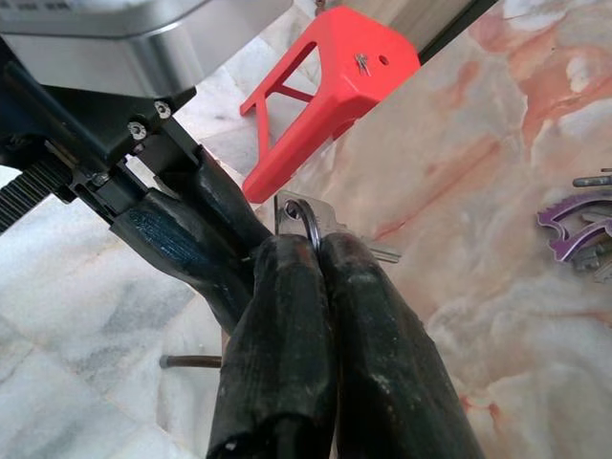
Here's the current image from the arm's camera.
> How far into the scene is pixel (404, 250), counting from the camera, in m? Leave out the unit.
0.339
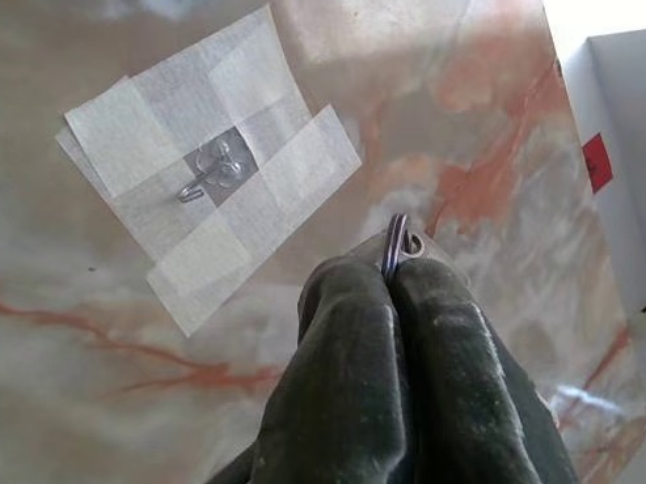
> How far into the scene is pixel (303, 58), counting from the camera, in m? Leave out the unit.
0.251
